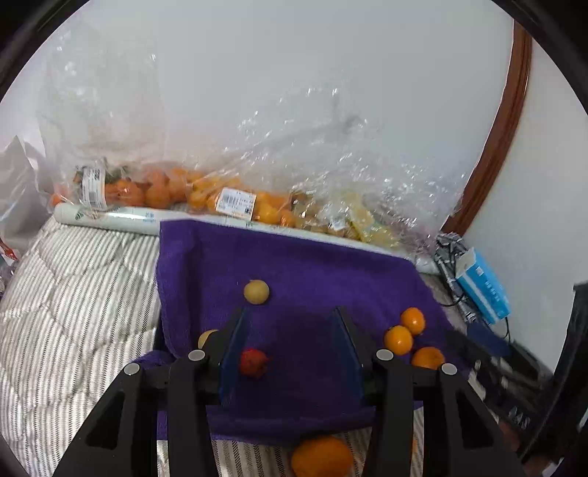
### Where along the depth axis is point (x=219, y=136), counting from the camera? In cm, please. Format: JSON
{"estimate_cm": 28.3}

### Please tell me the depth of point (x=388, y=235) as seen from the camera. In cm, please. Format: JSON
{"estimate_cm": 33.8}

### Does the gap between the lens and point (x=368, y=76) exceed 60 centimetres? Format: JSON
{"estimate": false}

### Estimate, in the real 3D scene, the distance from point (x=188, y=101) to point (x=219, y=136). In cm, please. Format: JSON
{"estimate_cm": 7.6}

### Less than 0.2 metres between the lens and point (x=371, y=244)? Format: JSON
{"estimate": false}

